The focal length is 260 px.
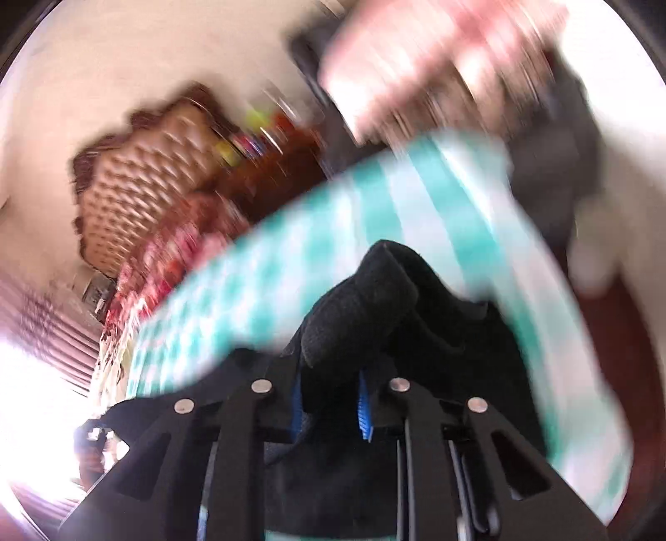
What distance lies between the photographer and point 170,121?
1047 mm

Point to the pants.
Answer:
[366,304]

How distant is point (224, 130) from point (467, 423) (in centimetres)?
154.0

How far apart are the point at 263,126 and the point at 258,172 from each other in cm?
30.5

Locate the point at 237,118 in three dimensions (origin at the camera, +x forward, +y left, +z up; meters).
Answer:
(1.196, 0.541, 0.886)

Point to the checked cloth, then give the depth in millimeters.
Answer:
(437,196), 351 millimeters

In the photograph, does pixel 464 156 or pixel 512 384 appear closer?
pixel 512 384

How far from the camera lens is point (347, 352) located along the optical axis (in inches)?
3.57

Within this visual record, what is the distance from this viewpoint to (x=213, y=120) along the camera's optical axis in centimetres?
111.3

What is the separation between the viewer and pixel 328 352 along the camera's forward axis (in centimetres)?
9.0

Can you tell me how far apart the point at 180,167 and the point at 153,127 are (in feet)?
1.09

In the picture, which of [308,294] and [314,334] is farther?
[308,294]

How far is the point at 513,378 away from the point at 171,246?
1346mm

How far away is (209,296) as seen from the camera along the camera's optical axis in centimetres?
57.7

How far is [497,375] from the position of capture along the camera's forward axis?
7.09 inches

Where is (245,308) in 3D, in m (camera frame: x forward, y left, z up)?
(0.465, 0.165, -0.065)

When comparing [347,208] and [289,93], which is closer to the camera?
[347,208]

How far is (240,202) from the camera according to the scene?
3.725ft

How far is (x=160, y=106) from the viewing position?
3.302 ft
